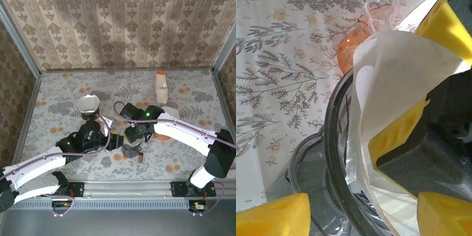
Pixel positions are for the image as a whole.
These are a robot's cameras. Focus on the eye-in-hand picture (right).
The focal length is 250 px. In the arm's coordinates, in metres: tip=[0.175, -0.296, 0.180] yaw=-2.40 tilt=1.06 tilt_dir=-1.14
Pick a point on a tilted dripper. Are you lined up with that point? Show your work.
Tilted dripper: at (313, 176)
Spot straight below the gripper: (363, 203)
Error right in the image ≈ -0.001 m
Error up in the image ≈ 0.029 m
Image right, in the arm's axes = (cos(yaw), sin(yaw)) = (cos(-2.40), sin(-2.40)) = (-0.737, -0.675)
Image up, in the arm's axes = (-sin(yaw), cos(yaw)) = (0.675, -0.737)
Move = error right × image right + error up × image up = -0.001 × (-0.737, -0.675) + 0.029 × (0.675, -0.737) = (0.020, -0.021) m
New position = tip + move = (0.175, -0.296) + (0.020, -0.021) = (0.195, -0.317) m
Length of the move = √(0.020² + (-0.021)²) = 0.029 m
Lined up (within 0.02 m)? 0.029 ≥ 0.02, so no
